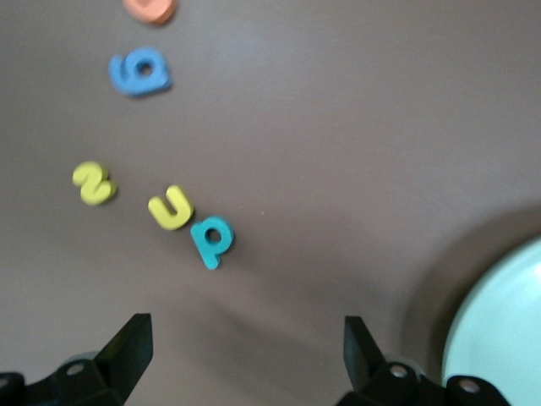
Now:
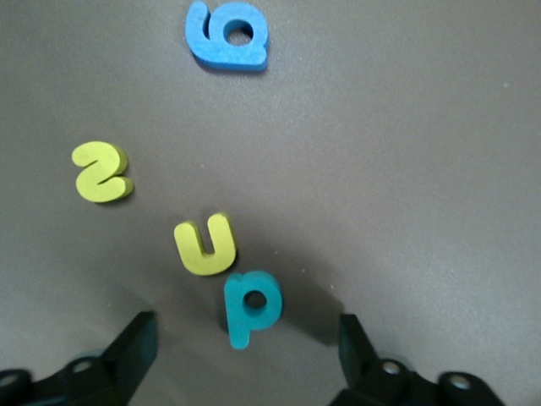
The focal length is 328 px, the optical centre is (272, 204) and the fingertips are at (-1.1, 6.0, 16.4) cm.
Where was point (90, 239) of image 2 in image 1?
[101, 228]
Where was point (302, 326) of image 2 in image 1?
[252, 245]
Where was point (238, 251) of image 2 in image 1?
[194, 206]
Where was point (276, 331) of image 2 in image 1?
[236, 252]
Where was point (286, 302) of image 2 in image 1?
[235, 231]
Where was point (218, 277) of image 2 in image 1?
[185, 227]
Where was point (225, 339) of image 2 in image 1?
[201, 265]
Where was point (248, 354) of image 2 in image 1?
[222, 273]
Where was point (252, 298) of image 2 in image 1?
[211, 234]
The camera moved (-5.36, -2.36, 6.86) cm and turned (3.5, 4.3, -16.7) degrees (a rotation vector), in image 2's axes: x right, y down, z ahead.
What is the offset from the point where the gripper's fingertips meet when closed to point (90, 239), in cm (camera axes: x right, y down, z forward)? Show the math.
Match in image 1: (101, 228)
Lens distortion: small
Without the rotation = (101, 228) rotated by (-3.5, -4.3, 16.7) degrees = (66, 193)
Shift in y = 193 - 239 = -46 px
Pixels from centre = 193 - 204 = -11 px
Depth = (focal length × move down - pixels from centre × move ahead) / shift = (328 × (-2.36) - (-11) × 6.86) / (-46) = (-774.08 - (-75.46)) / (-46) = -698.62 / (-46) = 15.2 cm
Right of the camera = (x - centre x) × depth / focal length = (90 - 272) × 15.2 / 328 = -8.4 cm
Down from the camera = (y - centre y) × depth / focal length = (239 - 204) × 15.2 / 328 = 1.6 cm
Offset = (right, down, depth) - fingertips = (-8.4, 1.6, 15.2) - (-1.1, 6.0, 16.4) = (-7.3, -4.4, -1.2) cm
Would the fingertips close on that exact spot? no
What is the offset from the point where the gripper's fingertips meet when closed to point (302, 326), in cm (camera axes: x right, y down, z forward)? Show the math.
Match in image 1: (252, 245)
Lens distortion: small
Without the rotation = (252, 245) rotated by (-3.5, -4.3, 16.7) degrees = (213, 254)
Shift in x = 213 - 302 = -89 px
Pixels from centre = 213 - 272 = -59 px
Depth = (focal length × move right - pixels from centre × move ahead) / shift = (328 × (-5.36) - (-59) × 6.86) / (-89) = (-1758.08 - (-404.74)) / (-89) = -1353.34 / (-89) = 15.2 cm
Right of the camera = (x - centre x) × depth / focal length = (302 - 272) × 15.2 / 328 = 1.4 cm
Down from the camera = (y - centre y) × depth / focal length = (326 - 204) × 15.2 / 328 = 5.7 cm
Offset = (right, down, depth) - fingertips = (1.4, 5.7, 15.2) - (-1.1, 6.0, 16.4) = (2.5, -0.3, -1.2) cm
Would the fingertips close on that exact spot? maybe
